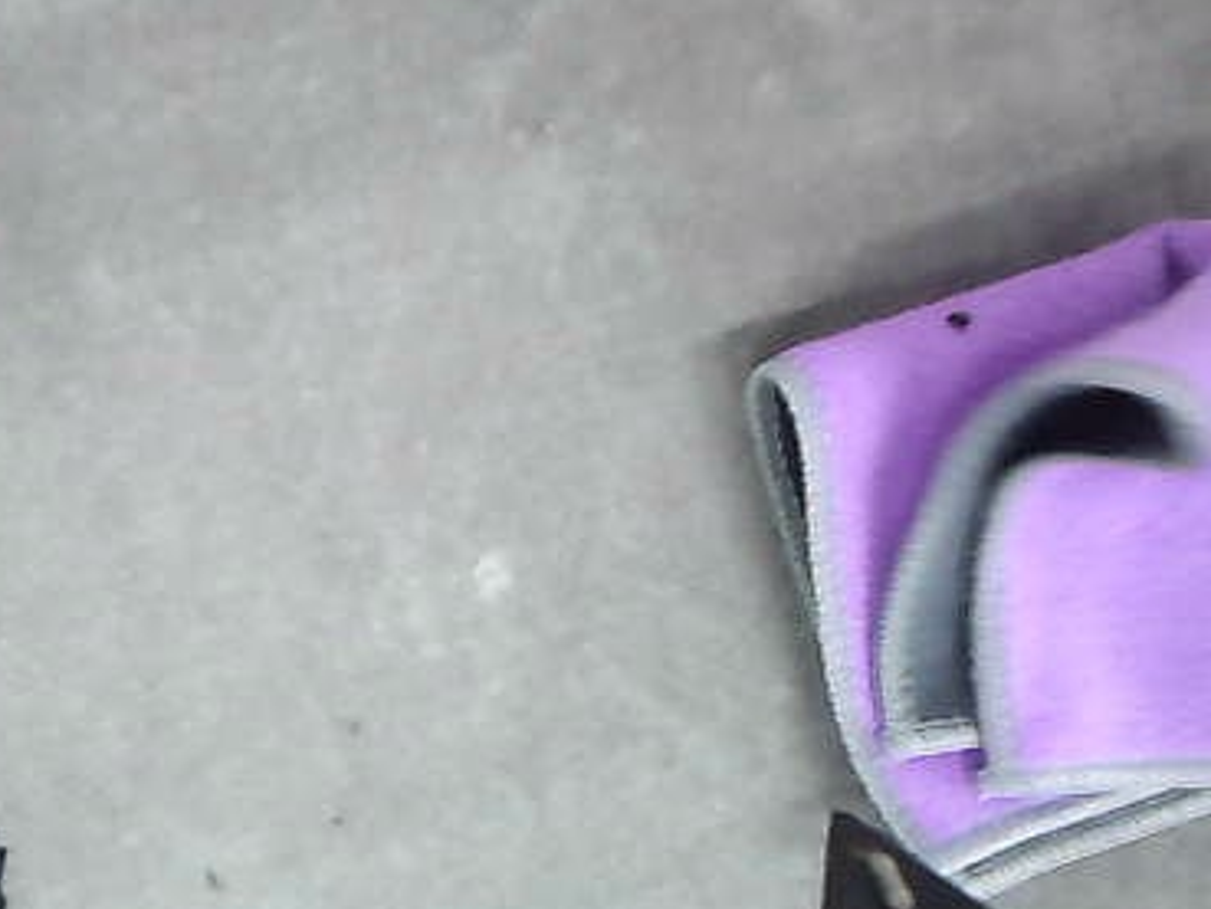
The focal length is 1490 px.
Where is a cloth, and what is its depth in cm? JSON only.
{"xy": [1101, 579], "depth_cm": 32.5}
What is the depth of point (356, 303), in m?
0.32
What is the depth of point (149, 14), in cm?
31.1
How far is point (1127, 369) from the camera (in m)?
0.27
